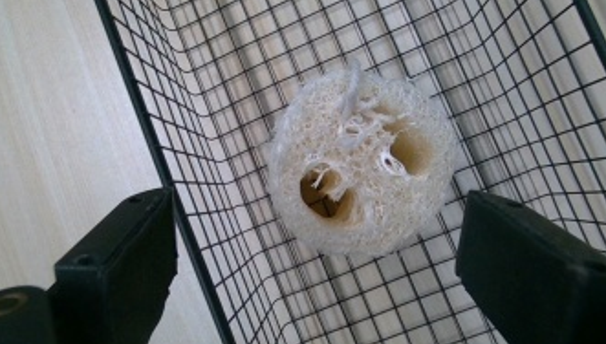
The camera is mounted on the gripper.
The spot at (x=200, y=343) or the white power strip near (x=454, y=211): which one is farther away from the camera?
I can't find the white power strip in this picture.
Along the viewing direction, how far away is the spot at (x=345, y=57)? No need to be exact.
Roughly 21cm.
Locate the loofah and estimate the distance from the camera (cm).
(x=363, y=174), 13cm
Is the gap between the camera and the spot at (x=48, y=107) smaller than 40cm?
Yep.
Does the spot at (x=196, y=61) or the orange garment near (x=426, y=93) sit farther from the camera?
This image doesn't seem to have an orange garment in it.
